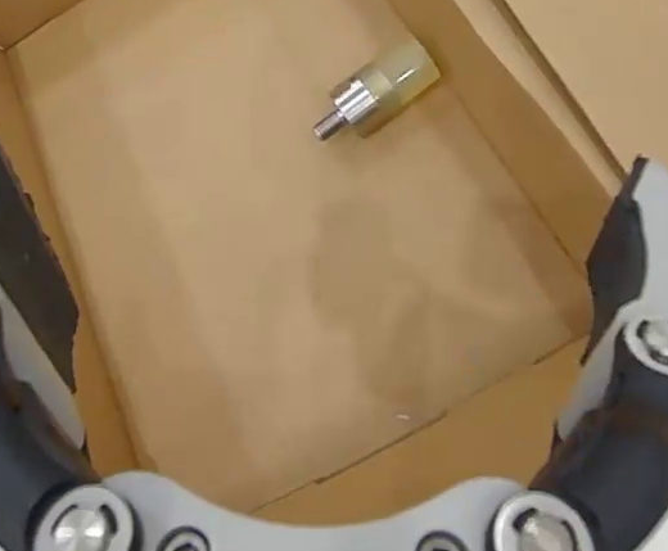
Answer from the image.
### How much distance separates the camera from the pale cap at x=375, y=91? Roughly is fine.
0.26 m.

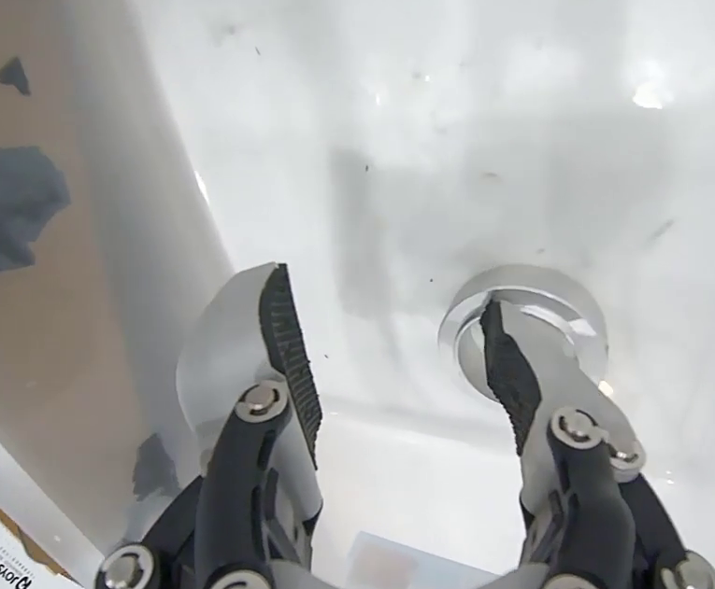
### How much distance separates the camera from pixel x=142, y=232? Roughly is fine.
0.15 m.

